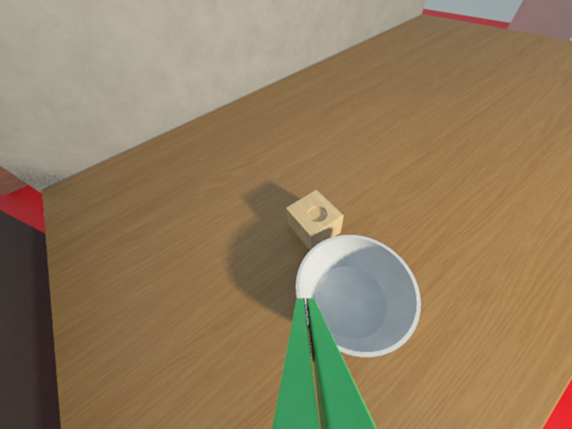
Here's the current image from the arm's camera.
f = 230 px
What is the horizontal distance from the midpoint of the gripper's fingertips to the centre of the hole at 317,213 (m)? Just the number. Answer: 0.170
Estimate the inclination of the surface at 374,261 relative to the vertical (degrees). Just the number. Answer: 21
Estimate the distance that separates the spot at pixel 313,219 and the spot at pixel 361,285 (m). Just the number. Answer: 0.120
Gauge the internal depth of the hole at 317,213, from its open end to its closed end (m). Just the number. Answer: 0.006
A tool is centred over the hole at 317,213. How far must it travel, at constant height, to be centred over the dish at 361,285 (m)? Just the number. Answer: 0.124
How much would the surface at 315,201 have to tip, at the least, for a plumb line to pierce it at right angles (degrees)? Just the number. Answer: 2
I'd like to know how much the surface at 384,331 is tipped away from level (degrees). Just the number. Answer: 60
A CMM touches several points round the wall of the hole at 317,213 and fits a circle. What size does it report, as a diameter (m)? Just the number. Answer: 0.031
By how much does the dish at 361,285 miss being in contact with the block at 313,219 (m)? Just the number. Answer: 0.020
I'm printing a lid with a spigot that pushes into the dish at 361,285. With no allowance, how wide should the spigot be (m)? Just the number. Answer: 0.135
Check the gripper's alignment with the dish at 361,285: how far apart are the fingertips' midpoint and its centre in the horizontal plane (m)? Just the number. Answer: 0.077
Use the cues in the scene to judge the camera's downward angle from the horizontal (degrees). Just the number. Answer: 54
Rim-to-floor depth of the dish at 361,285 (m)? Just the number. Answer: 0.058
